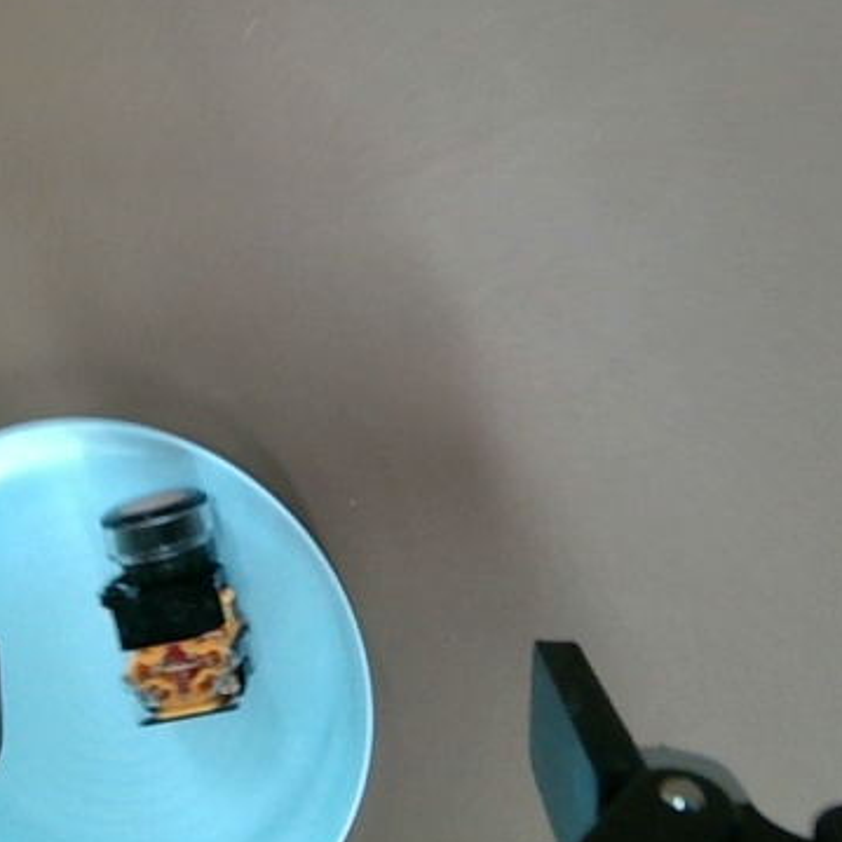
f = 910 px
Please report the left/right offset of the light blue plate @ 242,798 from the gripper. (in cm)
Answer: left by 1.9
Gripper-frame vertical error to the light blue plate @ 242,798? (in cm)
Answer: down by 11.4
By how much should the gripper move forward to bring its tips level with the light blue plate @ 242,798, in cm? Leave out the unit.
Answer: 12.9
